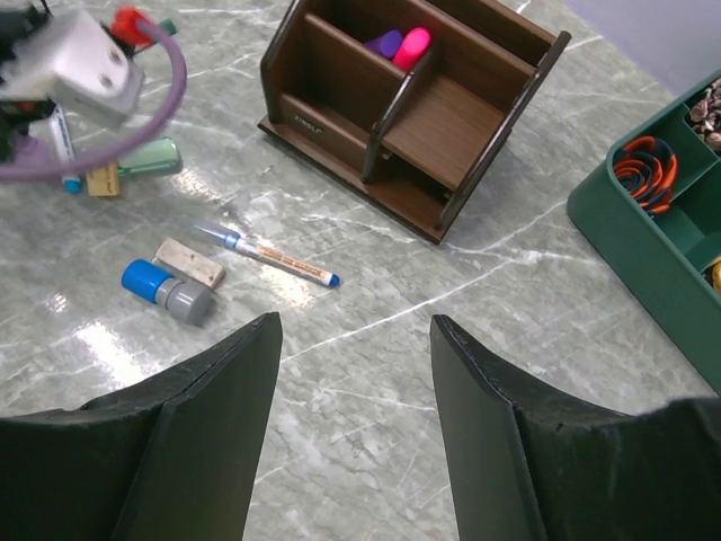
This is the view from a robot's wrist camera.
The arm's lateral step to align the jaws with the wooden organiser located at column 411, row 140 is 1.4 inches right.
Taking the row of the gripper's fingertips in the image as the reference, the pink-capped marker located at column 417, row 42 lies above it.
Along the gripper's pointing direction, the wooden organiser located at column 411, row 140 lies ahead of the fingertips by 8.1 inches.
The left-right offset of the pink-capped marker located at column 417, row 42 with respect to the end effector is 1.5 inches right.
